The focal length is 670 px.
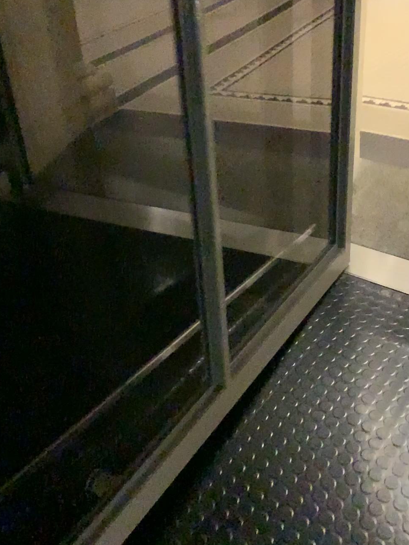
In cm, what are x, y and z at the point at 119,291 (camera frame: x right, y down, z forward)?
(-17, 4, 135)

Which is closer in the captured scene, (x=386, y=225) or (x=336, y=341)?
(x=336, y=341)

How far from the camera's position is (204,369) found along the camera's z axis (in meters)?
1.48

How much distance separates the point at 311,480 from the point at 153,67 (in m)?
0.88

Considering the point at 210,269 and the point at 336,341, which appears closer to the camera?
the point at 210,269

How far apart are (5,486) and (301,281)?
895 millimetres

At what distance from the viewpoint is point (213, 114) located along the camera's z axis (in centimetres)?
138

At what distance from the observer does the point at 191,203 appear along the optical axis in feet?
4.07

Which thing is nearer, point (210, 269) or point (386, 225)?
point (210, 269)

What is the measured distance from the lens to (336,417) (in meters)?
1.54

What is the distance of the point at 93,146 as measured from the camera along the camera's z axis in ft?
3.94

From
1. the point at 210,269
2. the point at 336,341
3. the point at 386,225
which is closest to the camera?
the point at 210,269

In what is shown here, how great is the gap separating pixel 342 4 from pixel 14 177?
1215 millimetres

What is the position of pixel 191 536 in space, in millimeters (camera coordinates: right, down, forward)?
(-25, 509, 1344)

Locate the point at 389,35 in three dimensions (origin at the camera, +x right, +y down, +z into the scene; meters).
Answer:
(1.15, -1.46, 4.03)

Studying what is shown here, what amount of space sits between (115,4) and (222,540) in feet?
3.28

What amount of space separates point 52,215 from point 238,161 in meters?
0.74

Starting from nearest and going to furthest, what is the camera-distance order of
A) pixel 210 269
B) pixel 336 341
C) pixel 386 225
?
pixel 210 269, pixel 336 341, pixel 386 225

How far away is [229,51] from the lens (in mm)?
1342

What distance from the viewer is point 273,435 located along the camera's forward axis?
4.97ft

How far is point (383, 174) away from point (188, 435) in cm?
150

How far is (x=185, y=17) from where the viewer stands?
1.06 metres

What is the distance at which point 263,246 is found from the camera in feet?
5.32
